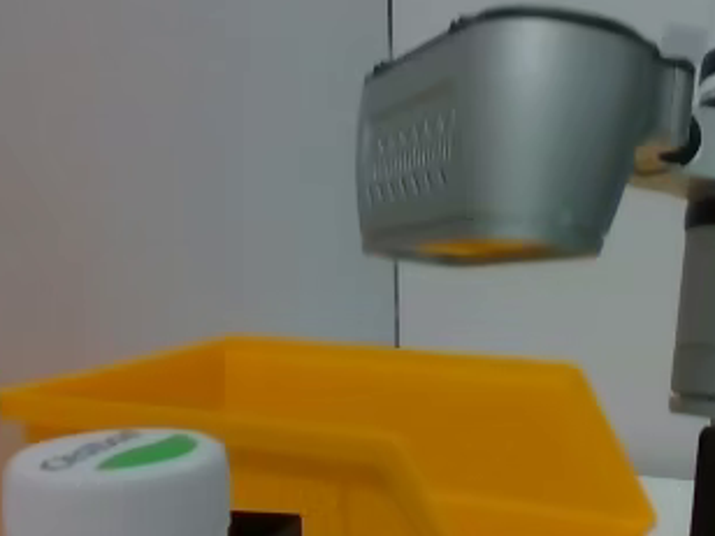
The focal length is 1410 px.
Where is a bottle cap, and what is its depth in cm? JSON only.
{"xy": [112, 511], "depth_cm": 20.4}
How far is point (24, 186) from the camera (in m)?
0.628
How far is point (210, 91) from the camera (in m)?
0.751
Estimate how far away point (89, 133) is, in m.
0.666
